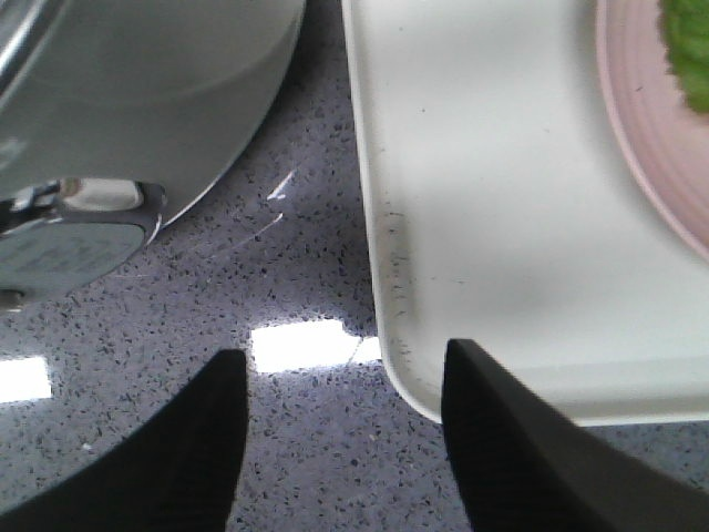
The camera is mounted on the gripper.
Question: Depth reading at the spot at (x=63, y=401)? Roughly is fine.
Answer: 25 centimetres

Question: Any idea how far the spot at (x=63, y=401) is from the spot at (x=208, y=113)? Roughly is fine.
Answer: 16 centimetres

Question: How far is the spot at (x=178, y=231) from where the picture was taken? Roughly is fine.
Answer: 24 centimetres

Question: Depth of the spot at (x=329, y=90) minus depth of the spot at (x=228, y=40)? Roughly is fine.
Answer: 7 centimetres

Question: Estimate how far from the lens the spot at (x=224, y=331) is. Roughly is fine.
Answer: 23 centimetres

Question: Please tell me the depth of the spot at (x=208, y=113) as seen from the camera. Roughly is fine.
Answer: 16 centimetres

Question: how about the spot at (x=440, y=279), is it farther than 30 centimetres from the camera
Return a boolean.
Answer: False

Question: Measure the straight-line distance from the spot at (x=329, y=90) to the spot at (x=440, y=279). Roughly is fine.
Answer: 9 centimetres

